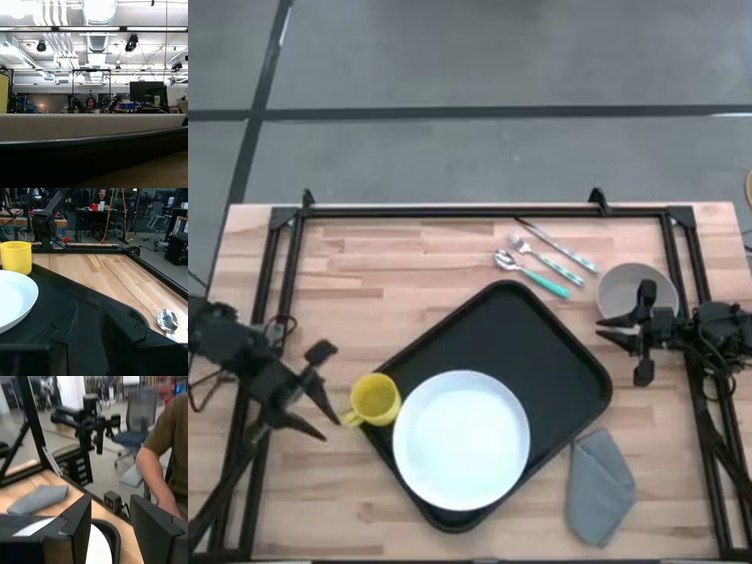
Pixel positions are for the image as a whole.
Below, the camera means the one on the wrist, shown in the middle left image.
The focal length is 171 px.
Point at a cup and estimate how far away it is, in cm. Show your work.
Location: (15, 255)
Opposite edges: (0, 257), (31, 257)
Apparent size = 31 - 0 = 31 px
True size ≈ 8.5 cm
Depth = focal length × true size / apparent size = 171 × 8.5 / 31 = 46.9 cm
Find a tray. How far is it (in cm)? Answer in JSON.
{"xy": [81, 301], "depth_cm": 41.4}
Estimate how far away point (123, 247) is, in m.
0.794
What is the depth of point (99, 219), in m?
3.655
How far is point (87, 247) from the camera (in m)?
0.781
